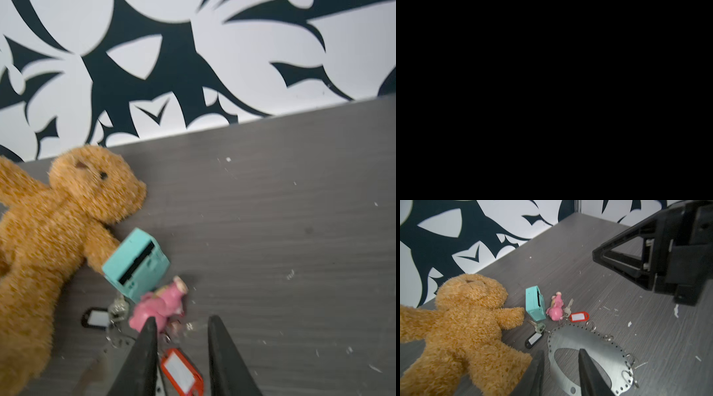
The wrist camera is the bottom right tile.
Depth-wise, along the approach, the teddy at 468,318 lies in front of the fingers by 0.109 meters.
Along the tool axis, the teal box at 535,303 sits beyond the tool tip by 0.143 meters.
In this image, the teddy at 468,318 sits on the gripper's left.
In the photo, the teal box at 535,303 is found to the left of the gripper.
